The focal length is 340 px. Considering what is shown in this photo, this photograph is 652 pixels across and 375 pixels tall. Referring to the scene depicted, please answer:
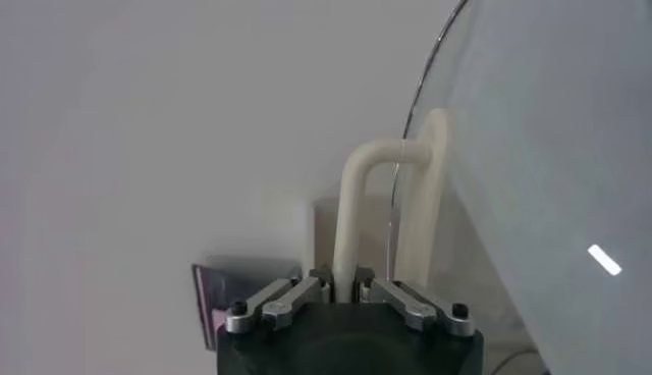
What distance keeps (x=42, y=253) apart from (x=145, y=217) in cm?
29.6

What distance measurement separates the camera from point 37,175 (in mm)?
633

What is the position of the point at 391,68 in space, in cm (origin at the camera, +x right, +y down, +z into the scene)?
(9.9, -18.7, 50.6)

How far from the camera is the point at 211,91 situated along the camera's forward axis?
530 mm

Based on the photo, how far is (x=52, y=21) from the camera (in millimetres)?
475

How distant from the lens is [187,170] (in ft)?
2.043

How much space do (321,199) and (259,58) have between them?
283mm

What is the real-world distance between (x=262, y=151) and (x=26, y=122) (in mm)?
398

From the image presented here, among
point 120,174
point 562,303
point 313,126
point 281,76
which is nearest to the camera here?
point 562,303

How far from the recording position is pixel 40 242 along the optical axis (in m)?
0.745

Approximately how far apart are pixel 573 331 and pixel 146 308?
36.36 inches

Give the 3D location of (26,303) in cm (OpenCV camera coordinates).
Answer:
(-78.1, 28.7, 87.0)

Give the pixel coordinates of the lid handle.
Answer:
(347,212)

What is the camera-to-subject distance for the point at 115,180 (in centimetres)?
63.8

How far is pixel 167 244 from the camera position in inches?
29.32

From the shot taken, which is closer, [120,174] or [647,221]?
[647,221]

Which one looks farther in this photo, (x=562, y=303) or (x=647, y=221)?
(x=562, y=303)

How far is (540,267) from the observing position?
322 millimetres
